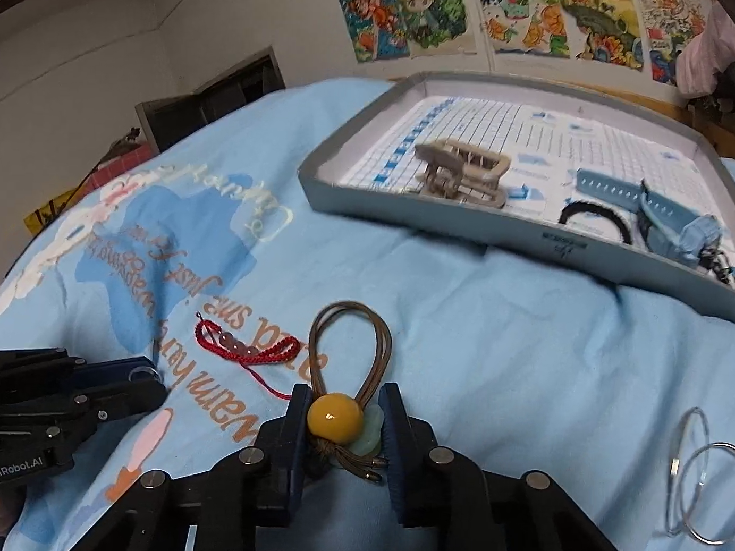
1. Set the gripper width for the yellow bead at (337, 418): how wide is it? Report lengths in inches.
0.7 inches wide.
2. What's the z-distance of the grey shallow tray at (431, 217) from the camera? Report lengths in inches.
It's 6.9 inches away.
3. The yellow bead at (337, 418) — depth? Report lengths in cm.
About 9.4 centimetres.
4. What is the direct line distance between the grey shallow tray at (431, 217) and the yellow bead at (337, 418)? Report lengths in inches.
That's roughly 5.0 inches.
